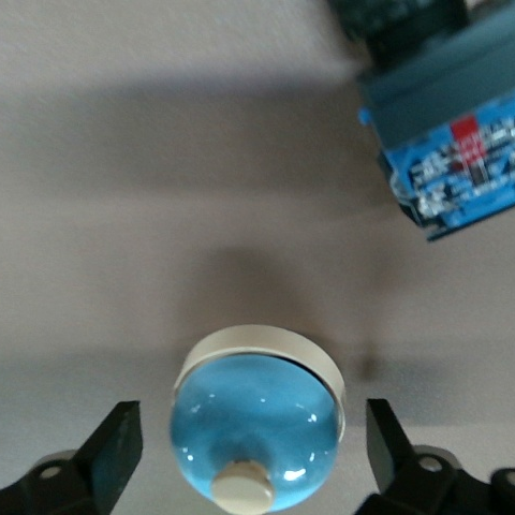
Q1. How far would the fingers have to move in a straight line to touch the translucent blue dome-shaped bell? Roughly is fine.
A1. Approximately 4 cm.

